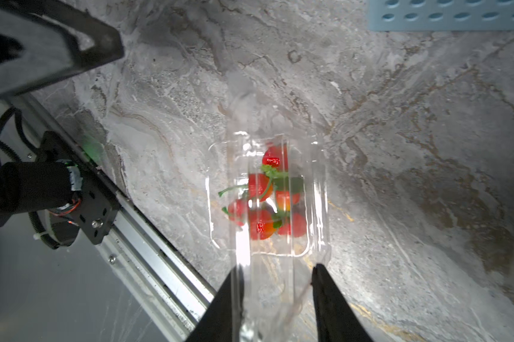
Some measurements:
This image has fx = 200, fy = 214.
Pointing the fingers straight at the blue basket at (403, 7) calls for a shift of 82 mm to the right and 115 mm up.
The remaining forward travel before the fingers are even with the blue basket is 106 mm.
